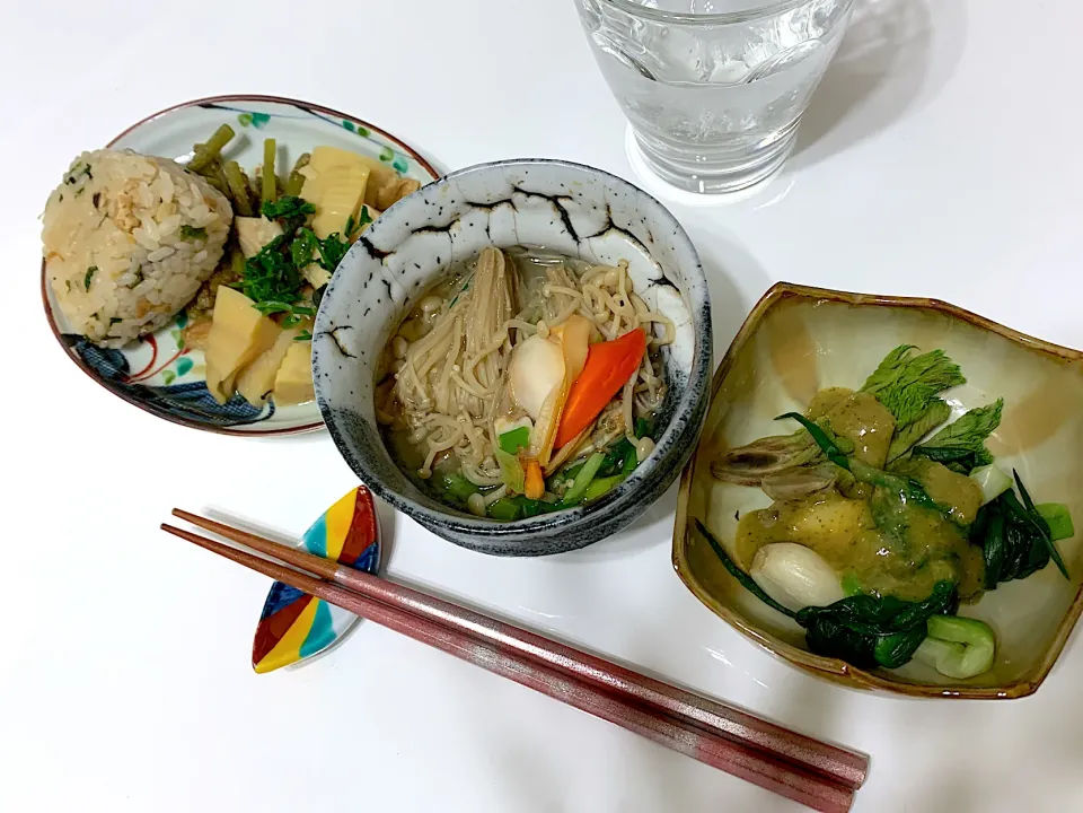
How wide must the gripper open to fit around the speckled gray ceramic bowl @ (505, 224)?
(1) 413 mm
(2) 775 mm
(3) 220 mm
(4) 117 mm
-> 4
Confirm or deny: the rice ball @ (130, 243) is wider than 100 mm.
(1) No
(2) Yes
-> 1
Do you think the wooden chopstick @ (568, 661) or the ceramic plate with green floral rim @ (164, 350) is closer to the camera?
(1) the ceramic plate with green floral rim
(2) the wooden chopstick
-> 2
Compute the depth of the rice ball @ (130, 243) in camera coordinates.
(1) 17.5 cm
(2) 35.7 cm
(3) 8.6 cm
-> 2
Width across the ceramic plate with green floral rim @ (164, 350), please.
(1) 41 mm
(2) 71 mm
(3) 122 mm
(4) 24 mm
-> 3
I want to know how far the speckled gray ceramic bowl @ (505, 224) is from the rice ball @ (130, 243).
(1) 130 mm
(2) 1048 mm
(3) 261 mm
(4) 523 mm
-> 1
